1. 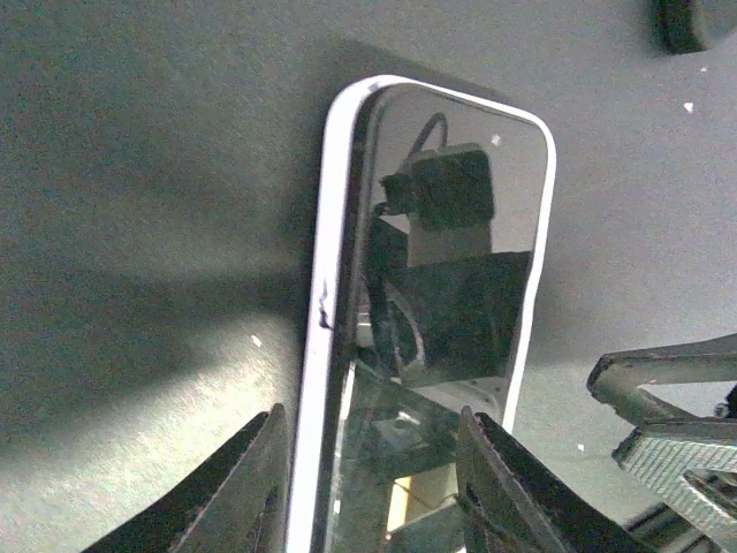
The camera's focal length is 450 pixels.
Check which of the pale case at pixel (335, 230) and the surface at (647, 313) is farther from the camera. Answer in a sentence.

It would be the surface at (647, 313).

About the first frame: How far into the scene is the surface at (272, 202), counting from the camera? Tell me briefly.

About 111 mm from the camera.

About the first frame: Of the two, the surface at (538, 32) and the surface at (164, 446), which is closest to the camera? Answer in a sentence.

The nearer one is the surface at (164, 446).

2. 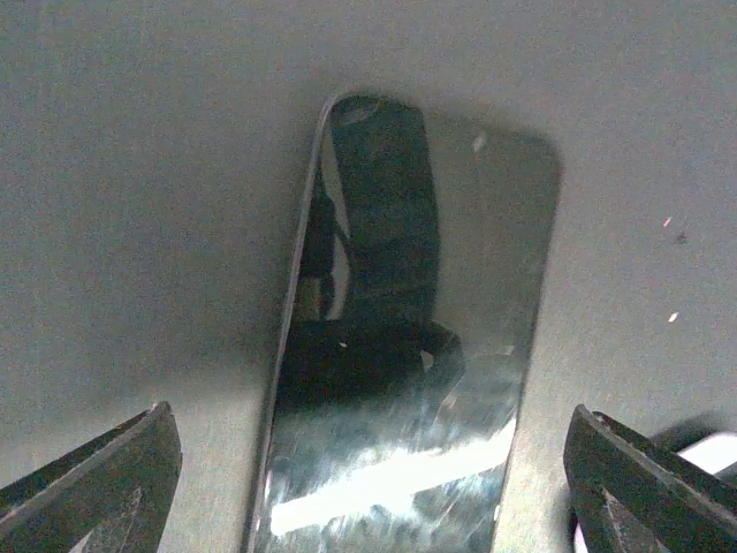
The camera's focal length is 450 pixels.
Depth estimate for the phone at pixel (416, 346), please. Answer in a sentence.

It's roughly 131 mm from the lens.

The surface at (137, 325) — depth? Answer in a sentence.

It's 113 mm away.

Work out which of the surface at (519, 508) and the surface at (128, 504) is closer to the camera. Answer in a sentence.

The closer one is the surface at (128, 504).

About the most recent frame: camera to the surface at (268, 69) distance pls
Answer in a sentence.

That's 116 mm.

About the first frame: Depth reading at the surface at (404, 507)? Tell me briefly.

152 mm from the camera.

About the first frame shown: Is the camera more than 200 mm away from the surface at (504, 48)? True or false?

False.

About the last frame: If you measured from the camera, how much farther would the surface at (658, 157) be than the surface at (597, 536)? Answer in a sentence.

It's 63 mm deeper.

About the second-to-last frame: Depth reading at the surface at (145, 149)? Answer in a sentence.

The surface at (145, 149) sits about 95 mm away.

